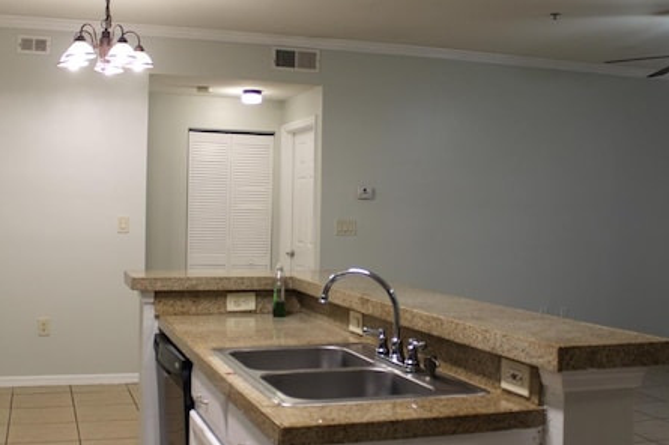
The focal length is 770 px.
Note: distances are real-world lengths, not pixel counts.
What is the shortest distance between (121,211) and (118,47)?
68.1 inches

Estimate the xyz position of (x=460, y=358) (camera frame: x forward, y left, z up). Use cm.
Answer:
(205, -33, -36)

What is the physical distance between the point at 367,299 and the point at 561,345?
2.99 ft

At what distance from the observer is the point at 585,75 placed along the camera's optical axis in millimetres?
6949

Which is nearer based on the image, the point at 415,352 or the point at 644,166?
the point at 415,352

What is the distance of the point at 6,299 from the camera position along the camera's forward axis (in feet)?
17.5

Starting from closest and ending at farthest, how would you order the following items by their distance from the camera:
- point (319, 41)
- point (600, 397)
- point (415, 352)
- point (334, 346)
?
point (600, 397) → point (415, 352) → point (334, 346) → point (319, 41)

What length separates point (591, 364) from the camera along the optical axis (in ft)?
5.27

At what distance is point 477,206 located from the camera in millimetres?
6570

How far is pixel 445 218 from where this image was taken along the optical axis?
6.46 meters

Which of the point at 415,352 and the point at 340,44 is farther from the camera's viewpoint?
the point at 340,44

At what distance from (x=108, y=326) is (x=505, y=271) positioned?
10.9 feet

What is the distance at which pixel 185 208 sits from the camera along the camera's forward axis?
6.63 metres

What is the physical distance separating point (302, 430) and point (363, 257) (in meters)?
4.71

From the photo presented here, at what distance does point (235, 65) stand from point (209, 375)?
404 centimetres

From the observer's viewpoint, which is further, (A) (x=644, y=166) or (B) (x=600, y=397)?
(A) (x=644, y=166)

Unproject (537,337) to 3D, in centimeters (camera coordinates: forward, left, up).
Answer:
(170, -44, -25)

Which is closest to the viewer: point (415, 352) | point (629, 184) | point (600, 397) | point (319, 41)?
point (600, 397)

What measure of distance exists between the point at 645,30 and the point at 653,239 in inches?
90.2

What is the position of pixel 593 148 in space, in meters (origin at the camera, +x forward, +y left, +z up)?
(6.98, -2.27, 0.66)

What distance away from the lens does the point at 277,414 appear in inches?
63.0

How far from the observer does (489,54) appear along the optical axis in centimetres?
651

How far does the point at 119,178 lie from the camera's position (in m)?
5.53
